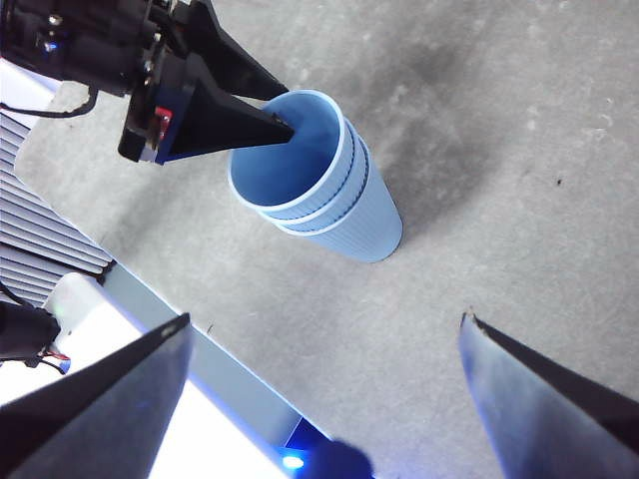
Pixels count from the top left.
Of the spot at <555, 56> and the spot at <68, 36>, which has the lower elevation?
the spot at <555, 56>

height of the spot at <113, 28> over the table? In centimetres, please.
about 23.3 centimetres

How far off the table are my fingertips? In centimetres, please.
about 22.3 centimetres

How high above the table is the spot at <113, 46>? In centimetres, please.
about 22.8 centimetres

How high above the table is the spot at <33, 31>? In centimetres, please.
about 25.8 centimetres

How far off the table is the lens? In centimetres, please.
about 34.2 centimetres

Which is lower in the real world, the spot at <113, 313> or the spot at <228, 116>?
the spot at <113, 313>

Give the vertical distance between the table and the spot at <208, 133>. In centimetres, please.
about 17.6 centimetres

